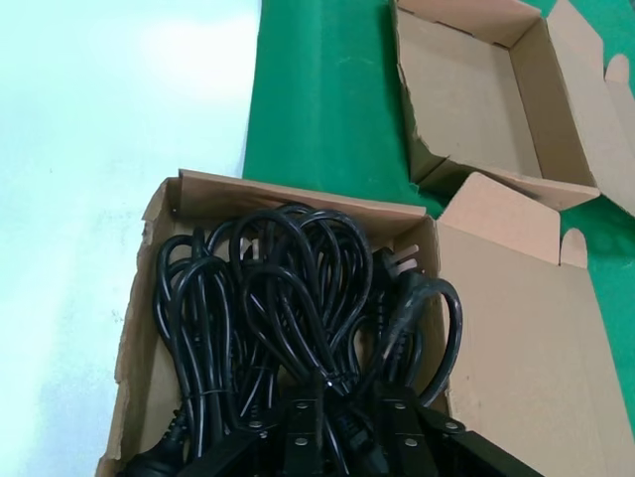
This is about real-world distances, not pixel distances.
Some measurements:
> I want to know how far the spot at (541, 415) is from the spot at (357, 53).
around 14.4 in
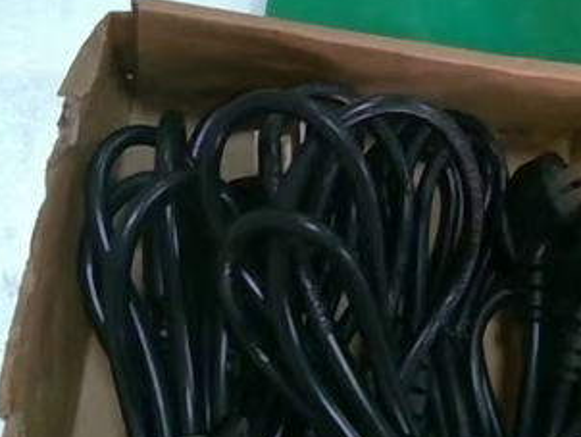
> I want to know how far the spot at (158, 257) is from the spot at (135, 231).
around 0.4 in
